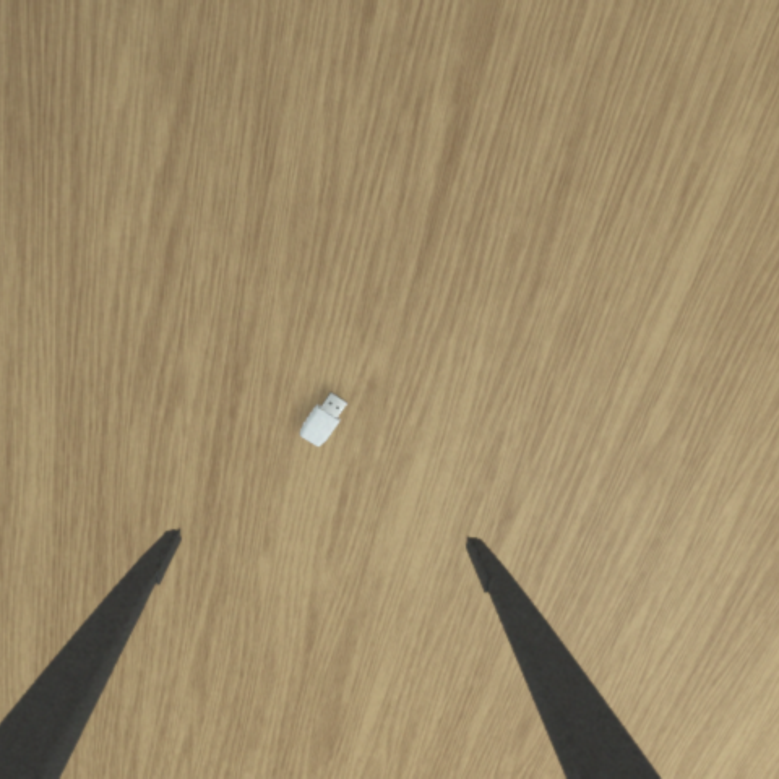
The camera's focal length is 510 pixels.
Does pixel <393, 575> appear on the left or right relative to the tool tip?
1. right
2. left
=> 1. right
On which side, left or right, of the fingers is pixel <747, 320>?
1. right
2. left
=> 1. right
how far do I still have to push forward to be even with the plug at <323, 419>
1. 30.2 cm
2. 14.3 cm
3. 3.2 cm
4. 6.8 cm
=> 2. 14.3 cm
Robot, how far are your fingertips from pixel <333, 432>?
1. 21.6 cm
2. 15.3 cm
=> 2. 15.3 cm
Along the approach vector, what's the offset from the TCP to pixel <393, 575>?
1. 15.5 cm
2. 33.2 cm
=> 1. 15.5 cm
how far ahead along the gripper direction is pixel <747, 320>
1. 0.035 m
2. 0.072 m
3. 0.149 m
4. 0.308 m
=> 3. 0.149 m
